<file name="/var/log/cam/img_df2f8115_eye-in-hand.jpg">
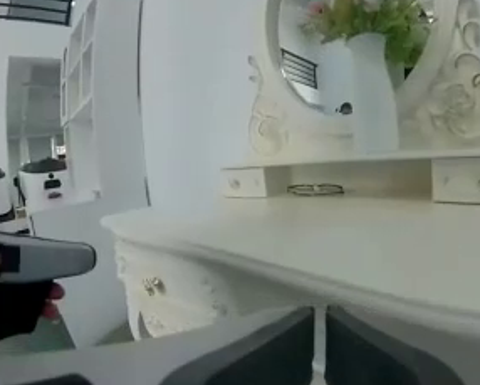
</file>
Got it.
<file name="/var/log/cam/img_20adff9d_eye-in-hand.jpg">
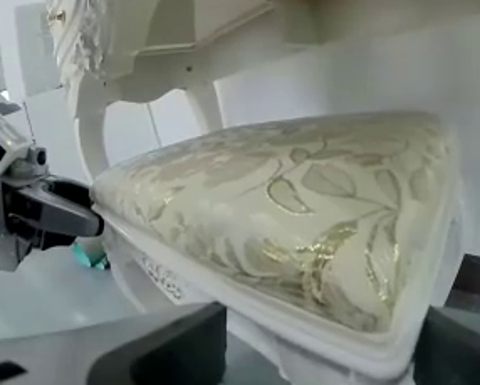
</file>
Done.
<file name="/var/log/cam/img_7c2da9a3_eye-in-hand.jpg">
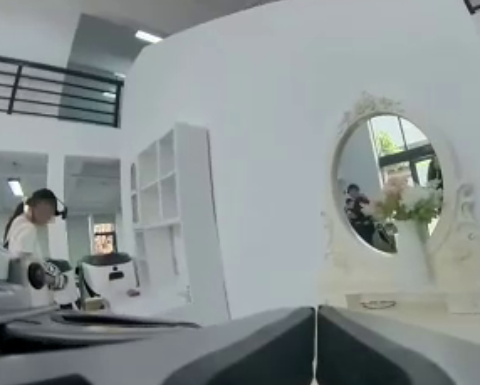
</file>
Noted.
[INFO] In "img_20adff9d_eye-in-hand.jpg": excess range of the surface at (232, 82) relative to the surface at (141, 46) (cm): 52
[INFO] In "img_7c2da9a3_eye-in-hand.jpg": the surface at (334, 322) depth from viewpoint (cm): 9
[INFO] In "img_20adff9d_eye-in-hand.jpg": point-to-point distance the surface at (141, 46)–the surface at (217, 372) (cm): 24
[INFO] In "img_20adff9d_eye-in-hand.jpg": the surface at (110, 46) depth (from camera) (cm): 20
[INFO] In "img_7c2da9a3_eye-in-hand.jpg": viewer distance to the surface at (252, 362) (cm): 8
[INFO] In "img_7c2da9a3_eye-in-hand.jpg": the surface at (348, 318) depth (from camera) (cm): 9
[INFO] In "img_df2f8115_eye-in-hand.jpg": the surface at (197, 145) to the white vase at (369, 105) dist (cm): 73
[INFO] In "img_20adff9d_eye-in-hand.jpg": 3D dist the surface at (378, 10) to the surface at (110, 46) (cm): 37
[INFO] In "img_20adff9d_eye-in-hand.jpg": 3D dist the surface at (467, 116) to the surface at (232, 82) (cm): 61
